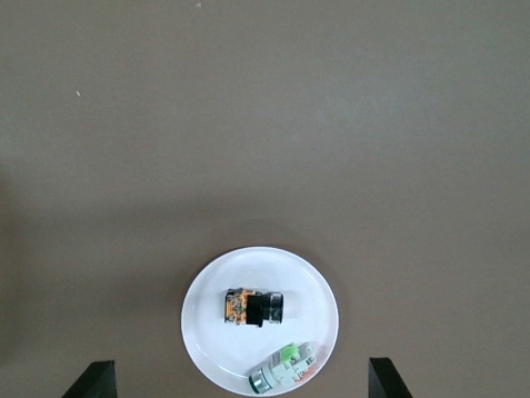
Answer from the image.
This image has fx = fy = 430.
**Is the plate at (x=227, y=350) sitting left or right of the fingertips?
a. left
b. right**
a.

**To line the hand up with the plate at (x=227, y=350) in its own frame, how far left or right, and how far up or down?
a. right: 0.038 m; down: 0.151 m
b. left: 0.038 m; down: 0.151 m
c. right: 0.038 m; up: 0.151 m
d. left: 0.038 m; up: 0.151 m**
b.

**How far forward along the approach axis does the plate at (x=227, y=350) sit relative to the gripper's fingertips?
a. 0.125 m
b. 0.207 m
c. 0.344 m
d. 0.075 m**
c.

